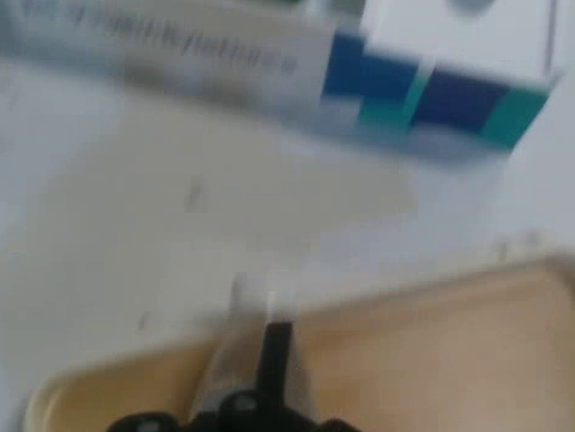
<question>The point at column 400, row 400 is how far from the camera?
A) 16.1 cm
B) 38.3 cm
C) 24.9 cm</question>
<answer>B</answer>
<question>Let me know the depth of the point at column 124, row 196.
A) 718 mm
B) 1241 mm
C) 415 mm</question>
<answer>C</answer>
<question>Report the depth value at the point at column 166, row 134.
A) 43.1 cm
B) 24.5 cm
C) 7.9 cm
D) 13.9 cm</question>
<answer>A</answer>
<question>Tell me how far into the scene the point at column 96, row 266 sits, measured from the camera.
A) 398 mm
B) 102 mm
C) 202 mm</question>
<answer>A</answer>
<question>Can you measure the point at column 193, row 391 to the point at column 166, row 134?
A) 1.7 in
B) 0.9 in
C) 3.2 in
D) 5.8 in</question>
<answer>D</answer>
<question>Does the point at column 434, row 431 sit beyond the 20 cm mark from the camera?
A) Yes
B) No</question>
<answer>A</answer>
